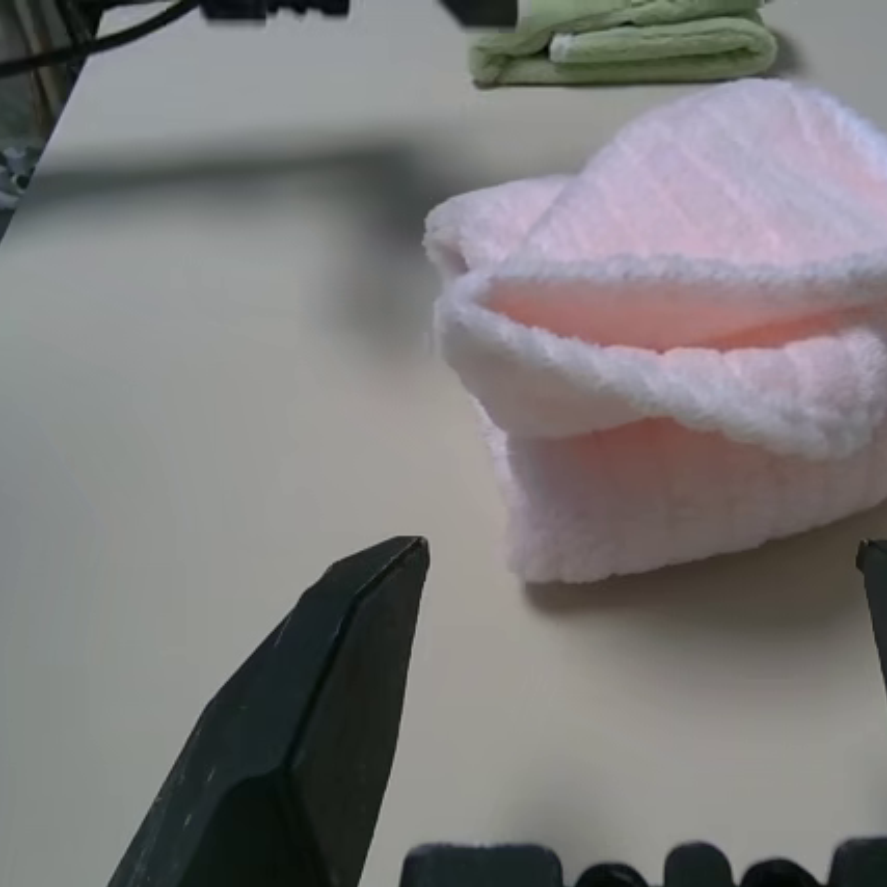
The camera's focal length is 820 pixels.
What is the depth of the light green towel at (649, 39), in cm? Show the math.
Real size ~ 16.5 cm
Endpoints: (474, 44), (773, 37)
Apparent size = sqrt((773 - 474)**2 + (44 - 37)**2) = 299 px
Distance from the camera = focal length * real size / apparent size = 820 * 16.5 / 299 = 45.3 cm
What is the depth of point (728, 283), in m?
0.173
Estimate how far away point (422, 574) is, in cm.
12.0
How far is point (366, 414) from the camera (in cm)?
24.5
